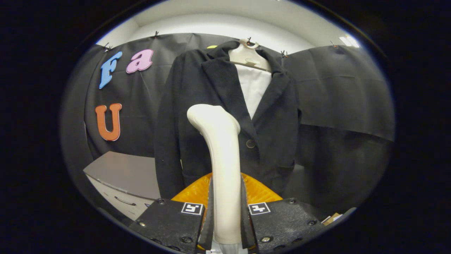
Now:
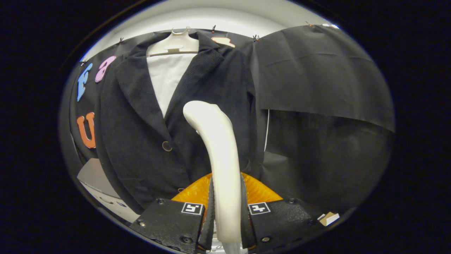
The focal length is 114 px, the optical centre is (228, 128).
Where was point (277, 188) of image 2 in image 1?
[293, 192]
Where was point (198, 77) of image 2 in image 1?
[279, 94]
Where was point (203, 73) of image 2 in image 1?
[281, 92]
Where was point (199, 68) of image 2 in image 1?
[278, 87]
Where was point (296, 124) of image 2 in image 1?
[315, 137]
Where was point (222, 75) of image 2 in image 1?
[287, 95]
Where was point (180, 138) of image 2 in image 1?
[261, 138]
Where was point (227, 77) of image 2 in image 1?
[290, 97]
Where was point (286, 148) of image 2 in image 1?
[304, 157]
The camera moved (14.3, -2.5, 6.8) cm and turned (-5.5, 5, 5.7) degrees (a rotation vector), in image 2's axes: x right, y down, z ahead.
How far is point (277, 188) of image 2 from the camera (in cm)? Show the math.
In image 1: (293, 192)
Lens distortion: too large to triangulate
Estimated depth ≈ 75.4 cm
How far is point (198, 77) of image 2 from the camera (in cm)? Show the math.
In image 1: (279, 94)
Lens distortion: too large to triangulate
Estimated depth ≈ 18.2 cm
